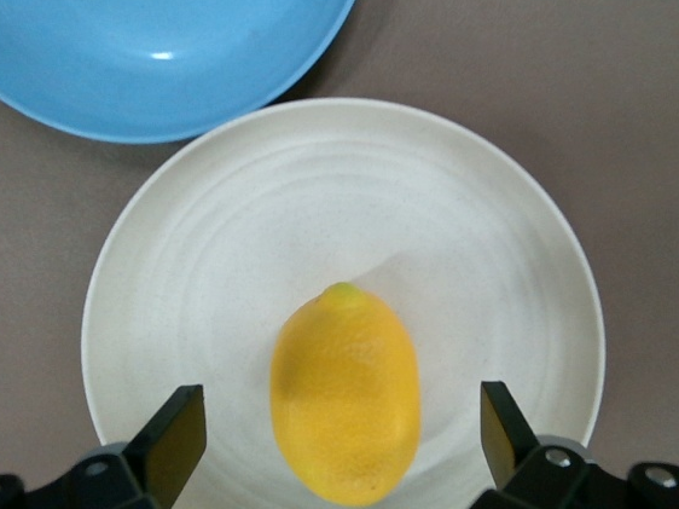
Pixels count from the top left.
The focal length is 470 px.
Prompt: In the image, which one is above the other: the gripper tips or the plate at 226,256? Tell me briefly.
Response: In the image, the plate at 226,256 is above the gripper tips.

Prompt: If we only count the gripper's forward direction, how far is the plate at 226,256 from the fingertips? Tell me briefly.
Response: The axial distance from the jaws to the plate at 226,256 is 6 cm.

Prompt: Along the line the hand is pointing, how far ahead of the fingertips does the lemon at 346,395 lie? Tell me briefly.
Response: The approach-axis offset between the TCP and the lemon at 346,395 is 1 cm.

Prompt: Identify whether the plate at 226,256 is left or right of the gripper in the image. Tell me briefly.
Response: To bring the tool in line with the plate at 226,256, nudge it left.

